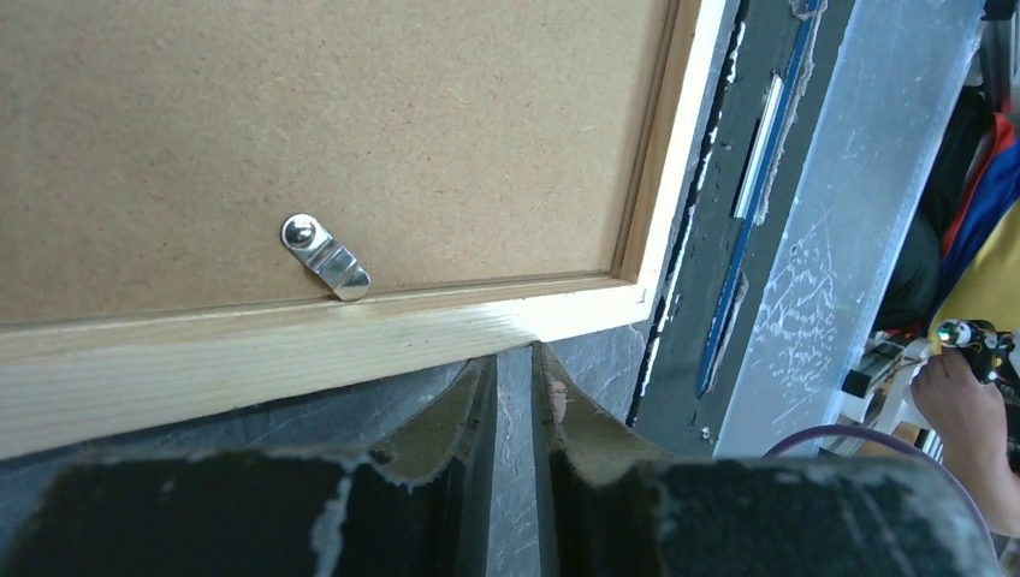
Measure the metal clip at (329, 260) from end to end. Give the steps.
Physical size ≈ 2.3 cm
Edge pixels: (286, 220), (364, 294)
Apparent size = √((364 - 286)² + (294 - 220)²) = 108 px
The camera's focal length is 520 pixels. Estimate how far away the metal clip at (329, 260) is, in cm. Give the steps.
Distance from the camera = focal length × physical size / apparent size = 520 × 2.3 / 108 = 11.1 cm
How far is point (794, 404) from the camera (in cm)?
47.1
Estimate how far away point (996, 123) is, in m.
0.727
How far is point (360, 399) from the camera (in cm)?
13.3
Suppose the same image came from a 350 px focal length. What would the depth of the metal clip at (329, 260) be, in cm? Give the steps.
Distance from the camera = focal length × physical size / apparent size = 350 × 2.3 / 108 = 7.5 cm
